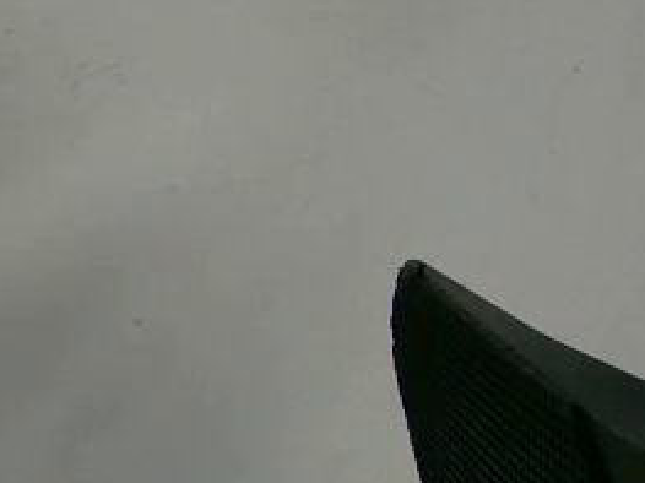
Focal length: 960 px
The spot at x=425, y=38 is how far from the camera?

53.8 centimeters

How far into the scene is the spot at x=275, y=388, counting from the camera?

45.3 centimeters

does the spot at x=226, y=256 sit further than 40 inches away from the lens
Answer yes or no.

no

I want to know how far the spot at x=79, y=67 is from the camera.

42.2 centimeters

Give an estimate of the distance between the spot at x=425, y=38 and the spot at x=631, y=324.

20.0 centimeters

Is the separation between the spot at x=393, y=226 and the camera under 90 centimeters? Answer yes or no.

yes

